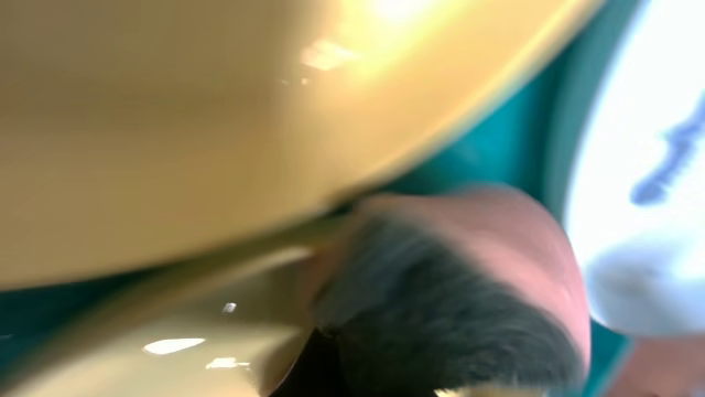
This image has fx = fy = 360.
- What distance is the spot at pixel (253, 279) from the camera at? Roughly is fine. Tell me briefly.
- 9 cm.
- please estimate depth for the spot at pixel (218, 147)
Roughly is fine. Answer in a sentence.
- I'd say 8 cm.
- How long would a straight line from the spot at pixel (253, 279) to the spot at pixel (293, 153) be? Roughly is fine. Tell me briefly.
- ~3 cm
